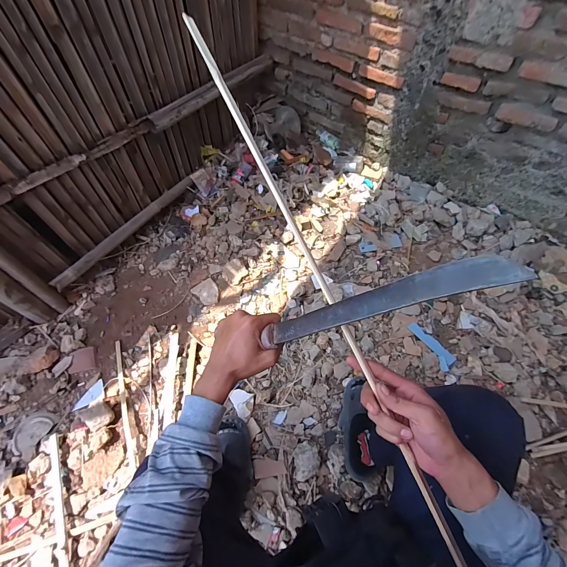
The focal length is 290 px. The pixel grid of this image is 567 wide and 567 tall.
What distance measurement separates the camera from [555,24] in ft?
3.427

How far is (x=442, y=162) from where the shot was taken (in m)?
1.489

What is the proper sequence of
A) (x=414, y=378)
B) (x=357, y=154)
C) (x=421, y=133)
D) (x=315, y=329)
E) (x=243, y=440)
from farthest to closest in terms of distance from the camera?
(x=357, y=154), (x=421, y=133), (x=414, y=378), (x=243, y=440), (x=315, y=329)

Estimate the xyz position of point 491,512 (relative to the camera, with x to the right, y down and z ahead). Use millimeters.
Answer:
(243, 269, 317)

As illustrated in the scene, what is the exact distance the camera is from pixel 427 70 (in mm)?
1281

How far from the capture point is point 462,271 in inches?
11.23

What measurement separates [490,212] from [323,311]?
1523 mm

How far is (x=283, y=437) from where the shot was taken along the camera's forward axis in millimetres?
894

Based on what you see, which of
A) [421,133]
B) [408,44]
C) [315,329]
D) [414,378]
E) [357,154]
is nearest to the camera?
[315,329]

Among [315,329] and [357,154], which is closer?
[315,329]

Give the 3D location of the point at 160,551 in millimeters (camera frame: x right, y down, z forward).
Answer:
(-127, 278, 284)

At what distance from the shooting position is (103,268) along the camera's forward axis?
1.281 m

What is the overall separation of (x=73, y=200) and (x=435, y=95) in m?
1.511

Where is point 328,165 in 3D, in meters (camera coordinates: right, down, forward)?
(0.239, -0.608, 1.599)

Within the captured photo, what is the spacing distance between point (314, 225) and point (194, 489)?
4.002 ft

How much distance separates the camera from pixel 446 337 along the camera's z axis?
114.5 cm

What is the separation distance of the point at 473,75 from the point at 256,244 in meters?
1.096

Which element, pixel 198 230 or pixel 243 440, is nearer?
pixel 243 440

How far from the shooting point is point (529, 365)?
3.519 ft

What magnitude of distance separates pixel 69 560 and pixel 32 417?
0.434 m

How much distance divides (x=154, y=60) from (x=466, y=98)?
1.245 metres

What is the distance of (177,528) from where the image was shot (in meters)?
0.302

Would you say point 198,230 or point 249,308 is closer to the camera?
point 249,308
